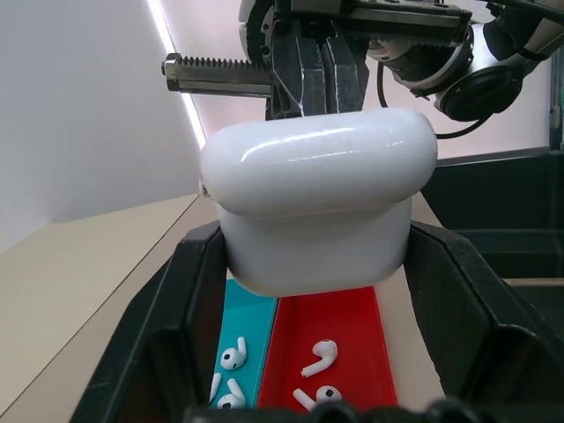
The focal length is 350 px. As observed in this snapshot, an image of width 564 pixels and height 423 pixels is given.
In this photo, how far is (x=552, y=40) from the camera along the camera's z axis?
0.249 meters

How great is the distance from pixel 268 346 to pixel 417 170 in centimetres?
20.0

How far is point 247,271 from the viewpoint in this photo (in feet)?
0.301

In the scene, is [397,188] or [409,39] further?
[409,39]

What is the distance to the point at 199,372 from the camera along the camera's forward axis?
2.62 inches

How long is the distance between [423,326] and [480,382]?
20mm

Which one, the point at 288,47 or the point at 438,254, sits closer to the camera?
the point at 438,254

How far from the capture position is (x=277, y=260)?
90mm

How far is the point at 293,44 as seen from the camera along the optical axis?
11.1 centimetres

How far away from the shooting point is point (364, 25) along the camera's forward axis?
4.77 inches

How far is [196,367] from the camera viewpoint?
2.57 inches

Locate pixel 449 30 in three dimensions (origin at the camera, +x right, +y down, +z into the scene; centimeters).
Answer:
(6.2, -6.7, 12.5)

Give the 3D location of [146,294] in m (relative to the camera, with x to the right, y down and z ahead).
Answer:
(-0.026, 0.015, 0.066)

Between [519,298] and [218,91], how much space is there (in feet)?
0.424

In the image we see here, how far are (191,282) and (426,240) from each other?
5.4 cm

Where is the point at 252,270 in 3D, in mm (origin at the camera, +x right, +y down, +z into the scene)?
(-8, 15, 92)

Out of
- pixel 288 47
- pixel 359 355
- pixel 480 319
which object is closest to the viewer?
pixel 480 319

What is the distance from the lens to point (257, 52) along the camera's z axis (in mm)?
140

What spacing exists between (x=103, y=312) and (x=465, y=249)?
40.2 centimetres

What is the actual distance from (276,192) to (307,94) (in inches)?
1.64

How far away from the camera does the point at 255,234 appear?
8.6 cm

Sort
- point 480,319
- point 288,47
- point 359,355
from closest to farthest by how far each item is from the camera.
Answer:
point 480,319 → point 288,47 → point 359,355

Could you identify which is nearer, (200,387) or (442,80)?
(200,387)
